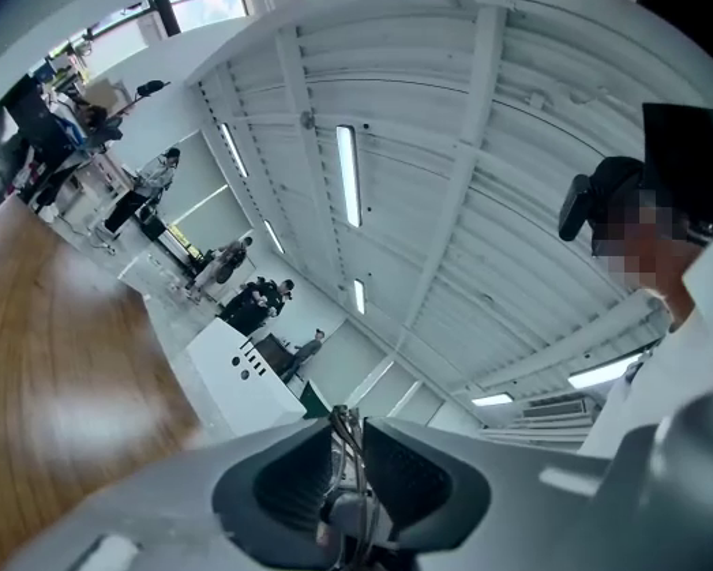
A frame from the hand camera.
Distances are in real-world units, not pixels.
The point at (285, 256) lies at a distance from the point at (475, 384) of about 16.9 feet.
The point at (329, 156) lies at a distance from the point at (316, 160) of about 0.6 feet.
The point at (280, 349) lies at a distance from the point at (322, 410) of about 5.5 feet.
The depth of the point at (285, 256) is 17.1 feet.
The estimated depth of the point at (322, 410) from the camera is 12.0 feet.
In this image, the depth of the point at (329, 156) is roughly 8.3 feet.
